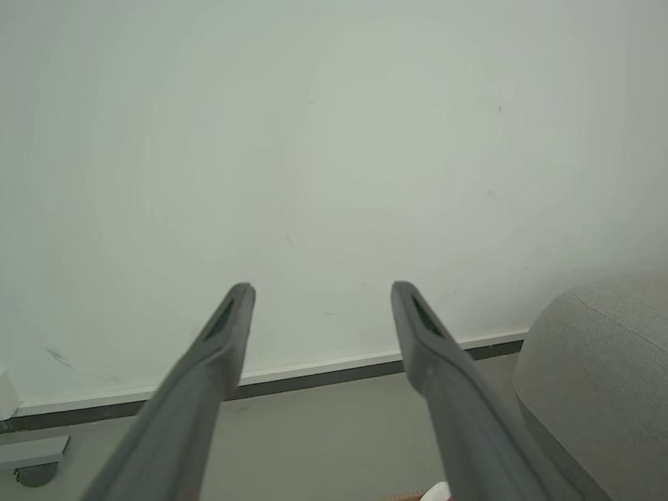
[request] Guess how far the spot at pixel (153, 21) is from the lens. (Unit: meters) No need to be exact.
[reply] around 0.48 metres
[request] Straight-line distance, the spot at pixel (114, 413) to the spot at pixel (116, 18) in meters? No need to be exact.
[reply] around 0.73 metres
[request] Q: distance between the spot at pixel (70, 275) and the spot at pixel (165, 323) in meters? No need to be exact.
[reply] around 0.18 metres
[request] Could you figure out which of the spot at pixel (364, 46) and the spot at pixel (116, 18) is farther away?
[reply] the spot at pixel (364, 46)
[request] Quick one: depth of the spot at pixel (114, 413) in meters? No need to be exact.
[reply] around 0.68 metres
